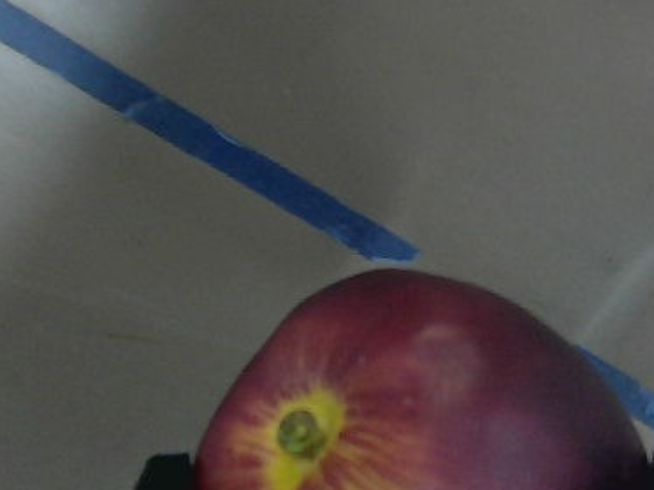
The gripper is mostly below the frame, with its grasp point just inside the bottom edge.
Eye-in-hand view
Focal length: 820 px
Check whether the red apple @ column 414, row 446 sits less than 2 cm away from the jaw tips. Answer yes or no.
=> No
